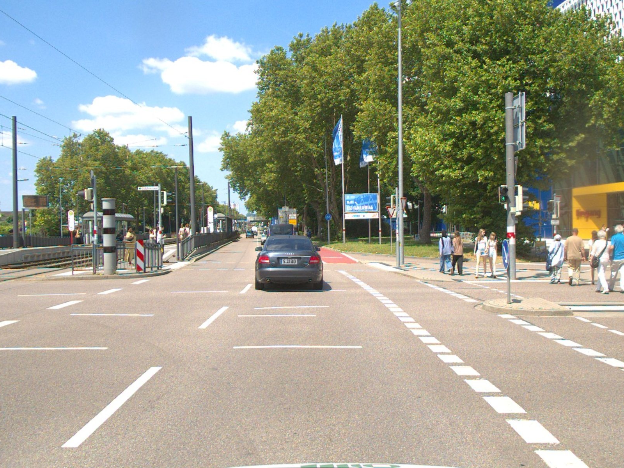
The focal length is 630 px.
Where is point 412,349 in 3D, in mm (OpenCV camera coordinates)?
(1309, 1433, 8191)

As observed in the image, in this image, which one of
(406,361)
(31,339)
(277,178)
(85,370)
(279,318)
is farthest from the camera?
(277,178)

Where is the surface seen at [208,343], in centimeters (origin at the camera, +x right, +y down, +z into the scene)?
(-142, 144, 865)

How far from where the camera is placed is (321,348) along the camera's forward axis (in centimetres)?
820

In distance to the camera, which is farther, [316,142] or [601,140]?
[316,142]

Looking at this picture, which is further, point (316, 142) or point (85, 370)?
point (316, 142)

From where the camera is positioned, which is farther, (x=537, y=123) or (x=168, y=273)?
(x=537, y=123)

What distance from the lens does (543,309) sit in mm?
11904

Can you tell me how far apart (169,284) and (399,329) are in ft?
33.5

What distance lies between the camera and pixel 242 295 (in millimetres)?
15188

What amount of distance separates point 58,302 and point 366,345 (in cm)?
784

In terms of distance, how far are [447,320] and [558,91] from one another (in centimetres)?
3186

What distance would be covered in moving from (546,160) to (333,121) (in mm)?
27798

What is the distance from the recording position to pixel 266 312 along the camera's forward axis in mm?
11970

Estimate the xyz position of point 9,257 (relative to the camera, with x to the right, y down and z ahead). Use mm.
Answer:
(-16377, 1211, 34226)

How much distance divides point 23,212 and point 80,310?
36187 millimetres

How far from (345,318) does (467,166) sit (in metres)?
27.1

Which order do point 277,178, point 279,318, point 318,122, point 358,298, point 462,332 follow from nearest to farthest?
point 462,332 → point 279,318 → point 358,298 → point 318,122 → point 277,178

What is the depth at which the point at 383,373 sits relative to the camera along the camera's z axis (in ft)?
22.2

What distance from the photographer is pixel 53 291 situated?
16.1m

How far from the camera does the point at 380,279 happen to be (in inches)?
820

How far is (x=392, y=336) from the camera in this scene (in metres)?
9.28

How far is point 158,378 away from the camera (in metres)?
6.63
